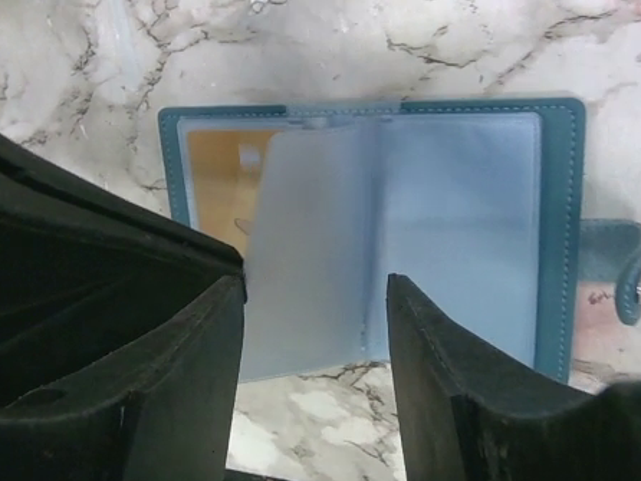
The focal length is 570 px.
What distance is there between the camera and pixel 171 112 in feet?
0.739

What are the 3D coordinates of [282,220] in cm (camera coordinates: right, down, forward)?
(-1.2, -0.6, 17.3)

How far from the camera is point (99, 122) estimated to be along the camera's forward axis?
24.2 centimetres

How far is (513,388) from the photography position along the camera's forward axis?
0.075 metres

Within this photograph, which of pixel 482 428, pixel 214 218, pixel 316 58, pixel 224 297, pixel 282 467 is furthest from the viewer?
pixel 282 467

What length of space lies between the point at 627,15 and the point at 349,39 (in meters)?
0.086

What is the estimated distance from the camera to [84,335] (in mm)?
147

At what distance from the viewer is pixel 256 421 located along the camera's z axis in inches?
10.65

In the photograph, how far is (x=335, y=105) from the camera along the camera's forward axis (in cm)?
20.0

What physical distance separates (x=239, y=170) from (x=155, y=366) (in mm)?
133

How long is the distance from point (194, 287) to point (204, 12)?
0.357ft

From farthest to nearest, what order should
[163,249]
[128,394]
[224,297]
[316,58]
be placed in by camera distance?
[316,58] → [163,249] → [224,297] → [128,394]

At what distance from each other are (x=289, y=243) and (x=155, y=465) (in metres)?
0.106

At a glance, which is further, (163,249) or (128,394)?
(163,249)

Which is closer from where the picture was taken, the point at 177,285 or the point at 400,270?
the point at 177,285

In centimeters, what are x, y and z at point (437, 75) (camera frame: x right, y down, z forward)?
(3.9, -5.5, 18.4)

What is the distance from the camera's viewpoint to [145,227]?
5.90 inches

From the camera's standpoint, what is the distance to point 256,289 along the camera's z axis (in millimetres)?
183

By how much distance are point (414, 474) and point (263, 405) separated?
0.175 metres

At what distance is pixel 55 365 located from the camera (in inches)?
5.78

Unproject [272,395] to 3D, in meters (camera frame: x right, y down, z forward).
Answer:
(-0.022, 0.070, 0.261)

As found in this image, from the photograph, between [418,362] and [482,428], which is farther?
[418,362]
